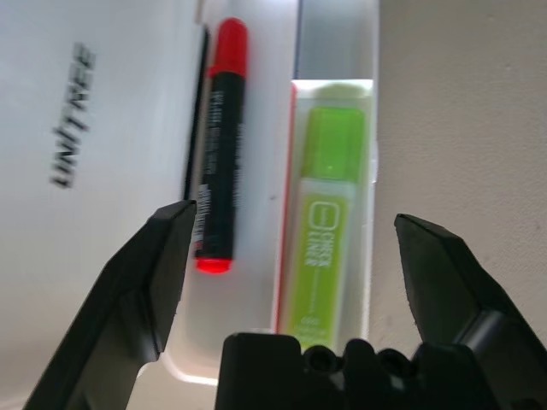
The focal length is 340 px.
What's the camera's distance to pixel <179, 26>? Roughly is fine. Say it as you would aloud.
=> Six inches
More than 3 inches between the camera and the red-and-black marker? Yes or no? If it isn't there, say 'can't see it'.
=> Yes
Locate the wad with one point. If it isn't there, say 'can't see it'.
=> can't see it
Find the green tube and give the pixel. If it isn't there, say 'can't see it'.
=> <323, 225>
